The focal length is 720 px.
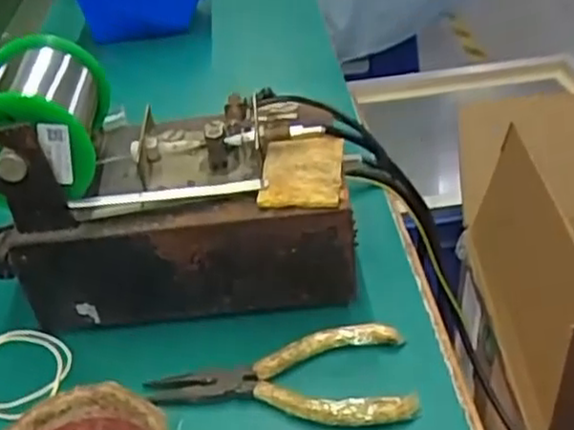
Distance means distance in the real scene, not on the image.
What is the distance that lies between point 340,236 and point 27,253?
0.162 meters

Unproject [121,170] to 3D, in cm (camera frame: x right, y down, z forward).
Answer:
(-9.4, -2.6, 40.7)

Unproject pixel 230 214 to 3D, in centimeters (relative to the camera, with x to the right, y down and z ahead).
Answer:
(-2.9, 0.0, 36.9)

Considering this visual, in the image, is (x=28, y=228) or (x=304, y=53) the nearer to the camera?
(x=28, y=228)

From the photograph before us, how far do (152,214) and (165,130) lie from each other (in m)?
0.076

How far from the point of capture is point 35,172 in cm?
34.8

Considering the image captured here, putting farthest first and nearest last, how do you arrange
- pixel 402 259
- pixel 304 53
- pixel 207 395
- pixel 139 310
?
pixel 304 53 > pixel 402 259 > pixel 139 310 > pixel 207 395

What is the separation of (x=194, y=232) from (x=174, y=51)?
0.390 meters

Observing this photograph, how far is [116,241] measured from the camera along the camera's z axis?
1.206 ft

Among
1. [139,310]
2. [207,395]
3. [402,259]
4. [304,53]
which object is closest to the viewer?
[207,395]

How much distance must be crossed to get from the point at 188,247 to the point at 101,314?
6.7 cm

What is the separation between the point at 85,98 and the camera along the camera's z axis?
1.362 feet

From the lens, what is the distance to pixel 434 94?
1380 mm

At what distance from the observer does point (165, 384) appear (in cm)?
36.8

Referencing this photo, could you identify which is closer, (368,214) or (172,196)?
(172,196)

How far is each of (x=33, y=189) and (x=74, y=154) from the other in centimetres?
2.6

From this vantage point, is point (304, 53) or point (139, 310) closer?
point (139, 310)

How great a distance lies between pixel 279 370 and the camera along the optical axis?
1.207 ft

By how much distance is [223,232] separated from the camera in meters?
0.370

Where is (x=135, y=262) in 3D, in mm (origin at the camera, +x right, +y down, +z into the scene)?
(-80, 25, 376)

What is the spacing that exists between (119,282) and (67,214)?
1.84 inches

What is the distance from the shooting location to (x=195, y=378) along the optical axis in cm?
36.6

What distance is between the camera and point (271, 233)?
0.371 metres
